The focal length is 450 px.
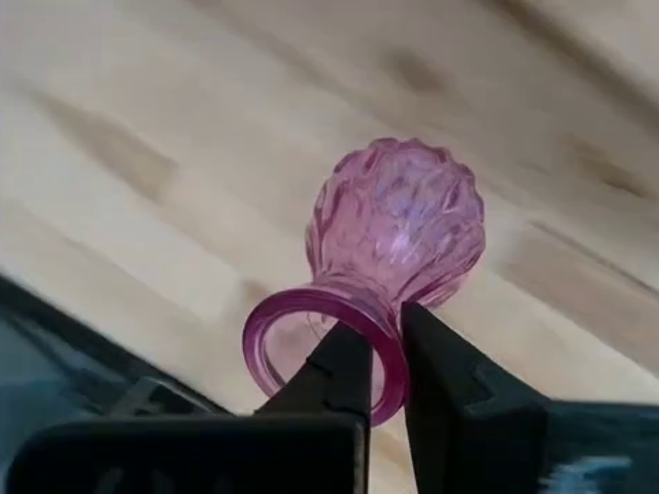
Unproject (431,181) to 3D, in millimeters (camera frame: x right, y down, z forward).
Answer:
(32, -20, 138)

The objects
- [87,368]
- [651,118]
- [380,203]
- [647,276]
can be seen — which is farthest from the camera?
[87,368]

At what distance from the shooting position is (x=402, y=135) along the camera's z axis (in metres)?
0.252

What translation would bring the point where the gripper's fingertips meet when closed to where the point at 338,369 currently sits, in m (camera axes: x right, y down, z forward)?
(-0.012, 0.001, -0.038)

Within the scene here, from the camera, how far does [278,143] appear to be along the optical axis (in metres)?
0.262

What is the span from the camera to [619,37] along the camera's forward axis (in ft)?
0.615

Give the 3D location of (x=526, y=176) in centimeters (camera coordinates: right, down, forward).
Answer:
(11.2, -4.0, 24.9)

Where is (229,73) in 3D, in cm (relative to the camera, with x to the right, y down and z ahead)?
(-5.7, -9.9, 25.5)

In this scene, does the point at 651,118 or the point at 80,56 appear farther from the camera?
the point at 80,56

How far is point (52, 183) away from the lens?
0.285 meters

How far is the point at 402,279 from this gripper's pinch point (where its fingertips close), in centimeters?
2.0

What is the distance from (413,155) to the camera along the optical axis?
0.140 m

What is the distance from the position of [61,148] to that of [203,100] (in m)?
0.098

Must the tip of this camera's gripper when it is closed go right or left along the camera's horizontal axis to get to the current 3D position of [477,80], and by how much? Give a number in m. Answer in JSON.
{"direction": "right", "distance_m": 0.067}

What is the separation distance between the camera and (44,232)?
0.295 meters

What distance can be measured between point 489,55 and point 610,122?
7.5 centimetres

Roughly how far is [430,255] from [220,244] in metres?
0.180

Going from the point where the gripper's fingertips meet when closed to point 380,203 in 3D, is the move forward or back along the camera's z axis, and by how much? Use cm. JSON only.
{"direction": "forward", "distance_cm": 2.2}

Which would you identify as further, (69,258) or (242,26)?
(69,258)

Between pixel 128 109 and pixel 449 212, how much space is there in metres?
0.216

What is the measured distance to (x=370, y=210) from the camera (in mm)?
130

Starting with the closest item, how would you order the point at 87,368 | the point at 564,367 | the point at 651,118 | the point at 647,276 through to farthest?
1. the point at 651,118
2. the point at 647,276
3. the point at 564,367
4. the point at 87,368

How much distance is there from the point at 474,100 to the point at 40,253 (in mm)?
290

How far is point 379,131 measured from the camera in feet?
0.829

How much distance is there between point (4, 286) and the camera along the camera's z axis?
30.8cm

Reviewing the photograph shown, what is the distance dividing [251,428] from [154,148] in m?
0.267

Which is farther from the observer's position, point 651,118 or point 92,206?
point 92,206
